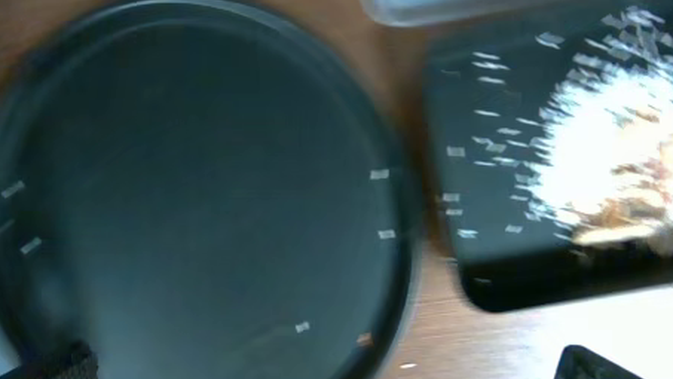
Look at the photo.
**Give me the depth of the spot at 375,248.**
357 millimetres

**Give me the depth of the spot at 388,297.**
355 millimetres

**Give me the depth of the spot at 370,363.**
354 millimetres

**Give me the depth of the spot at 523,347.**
357 millimetres

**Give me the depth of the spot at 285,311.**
369 millimetres

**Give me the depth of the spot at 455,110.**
345 millimetres

